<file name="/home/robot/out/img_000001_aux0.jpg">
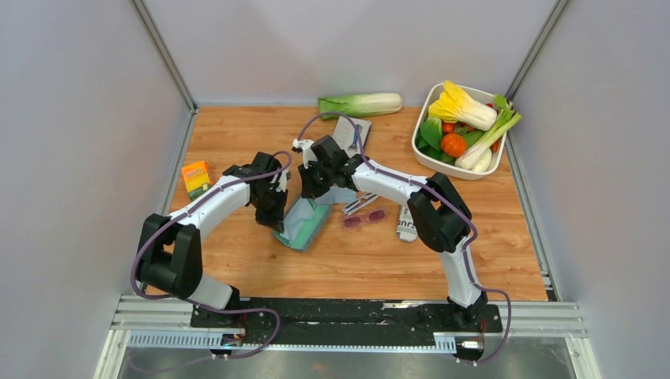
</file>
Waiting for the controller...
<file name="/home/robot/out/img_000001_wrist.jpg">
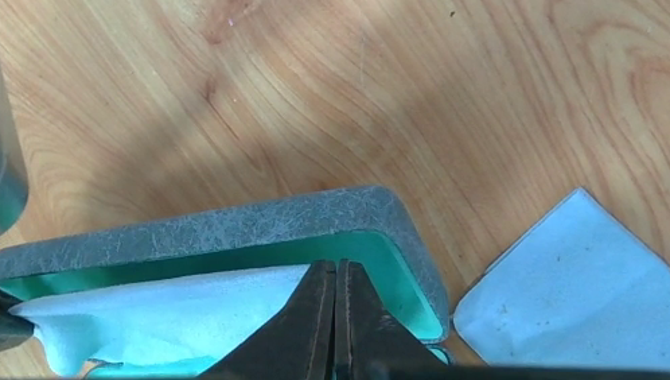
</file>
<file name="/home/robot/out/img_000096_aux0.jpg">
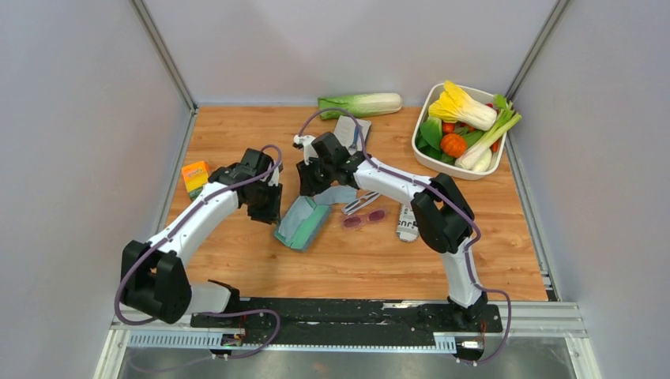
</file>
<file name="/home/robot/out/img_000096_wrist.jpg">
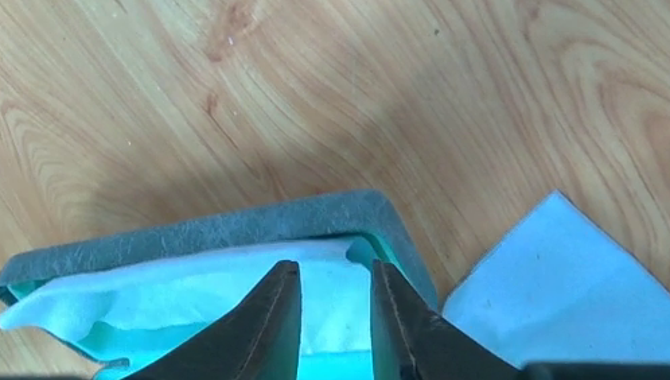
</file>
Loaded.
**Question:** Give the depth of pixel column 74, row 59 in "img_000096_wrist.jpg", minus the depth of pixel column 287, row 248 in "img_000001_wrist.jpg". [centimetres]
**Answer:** 10.3cm

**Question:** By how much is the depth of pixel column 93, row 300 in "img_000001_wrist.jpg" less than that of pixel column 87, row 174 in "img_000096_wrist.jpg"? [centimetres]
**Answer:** 8.4cm

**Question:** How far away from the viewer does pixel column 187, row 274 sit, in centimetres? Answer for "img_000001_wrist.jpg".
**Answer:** approx. 17.5cm

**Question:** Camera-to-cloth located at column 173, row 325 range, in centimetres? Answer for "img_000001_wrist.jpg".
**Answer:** approx. 18.4cm

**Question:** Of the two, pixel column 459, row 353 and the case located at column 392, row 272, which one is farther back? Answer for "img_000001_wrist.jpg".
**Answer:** pixel column 459, row 353

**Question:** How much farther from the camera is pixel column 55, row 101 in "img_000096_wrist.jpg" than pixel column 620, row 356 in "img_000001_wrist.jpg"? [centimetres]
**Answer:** 9.7cm

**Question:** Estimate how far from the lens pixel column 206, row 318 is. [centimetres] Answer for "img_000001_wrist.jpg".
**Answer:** approx. 17.6cm

